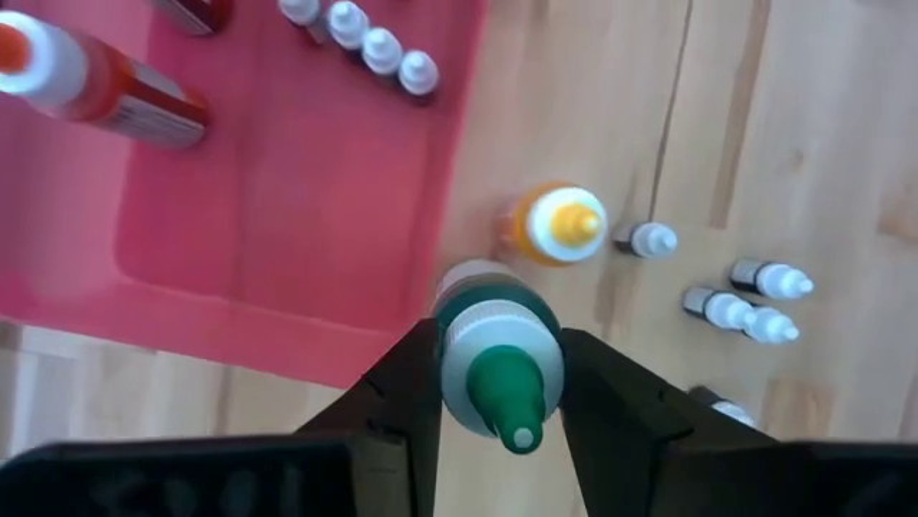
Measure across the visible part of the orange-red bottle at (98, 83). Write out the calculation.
Physical size ≈ 3.1 cm
Opposite edges: (85, 122), (111, 48)
Size in the image = √((111 - 85)² + (122 - 48)²) = 78 px
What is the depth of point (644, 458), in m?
0.07
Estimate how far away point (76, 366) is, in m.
0.26
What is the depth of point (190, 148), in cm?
25.1
